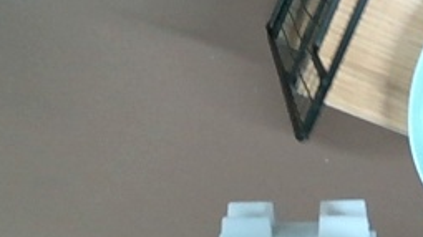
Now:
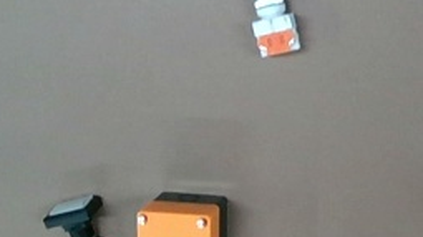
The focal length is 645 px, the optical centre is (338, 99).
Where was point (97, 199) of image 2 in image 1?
out of view
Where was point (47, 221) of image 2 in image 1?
out of view
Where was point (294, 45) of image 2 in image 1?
out of view
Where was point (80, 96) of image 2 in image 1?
out of view
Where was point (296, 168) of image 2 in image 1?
out of view
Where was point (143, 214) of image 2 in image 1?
out of view
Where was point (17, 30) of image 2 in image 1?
out of view
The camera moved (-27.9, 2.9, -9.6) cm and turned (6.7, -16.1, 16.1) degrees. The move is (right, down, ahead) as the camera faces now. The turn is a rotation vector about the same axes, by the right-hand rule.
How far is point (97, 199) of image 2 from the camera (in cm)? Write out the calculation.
Match in image 1: out of view, so can't triangulate
Depth by eye: about 66.8 cm
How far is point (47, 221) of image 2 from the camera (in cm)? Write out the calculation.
Match in image 1: out of view, so can't triangulate
Depth by eye: about 65.0 cm
